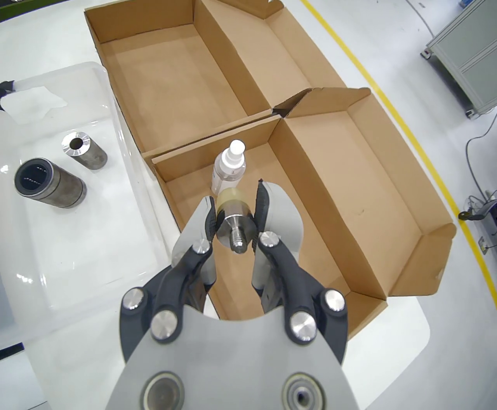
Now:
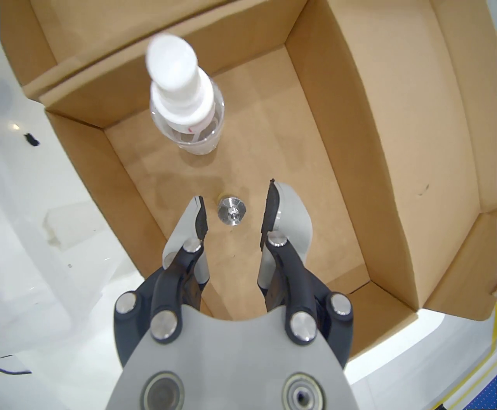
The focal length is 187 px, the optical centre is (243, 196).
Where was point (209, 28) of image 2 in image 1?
[234, 135]
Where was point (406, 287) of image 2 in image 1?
[371, 280]
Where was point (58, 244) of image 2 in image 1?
[115, 259]
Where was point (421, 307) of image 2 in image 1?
[387, 296]
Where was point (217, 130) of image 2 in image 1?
[240, 177]
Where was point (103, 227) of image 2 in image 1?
[152, 245]
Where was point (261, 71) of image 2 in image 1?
[257, 154]
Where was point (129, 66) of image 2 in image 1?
[198, 149]
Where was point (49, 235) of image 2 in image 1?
[110, 251]
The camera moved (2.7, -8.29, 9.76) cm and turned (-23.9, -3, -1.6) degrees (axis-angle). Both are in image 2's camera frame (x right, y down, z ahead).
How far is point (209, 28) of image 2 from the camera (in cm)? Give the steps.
Match in image 1: (234, 135)
Lens distortion: too large to triangulate
Depth ~ 12.1 cm
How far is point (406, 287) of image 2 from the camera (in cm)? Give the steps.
Match in image 1: (371, 280)
Lens distortion: too large to triangulate
Depth ~ 18.6 cm
